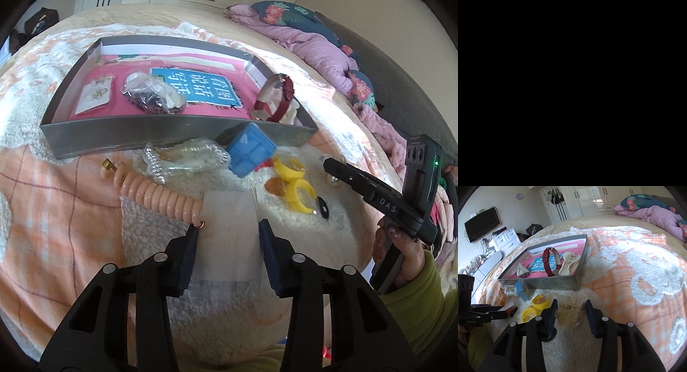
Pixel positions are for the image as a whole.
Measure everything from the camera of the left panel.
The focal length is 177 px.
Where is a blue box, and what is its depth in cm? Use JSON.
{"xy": [251, 153], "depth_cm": 14.4}
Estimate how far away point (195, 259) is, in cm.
10.1
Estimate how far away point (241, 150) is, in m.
0.146
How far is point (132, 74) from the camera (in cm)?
13.6
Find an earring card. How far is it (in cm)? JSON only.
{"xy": [94, 94], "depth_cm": 12.8}
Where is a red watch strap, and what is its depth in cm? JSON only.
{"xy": [282, 97], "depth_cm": 17.9}
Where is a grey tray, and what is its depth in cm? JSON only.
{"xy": [160, 133], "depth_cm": 12.7}
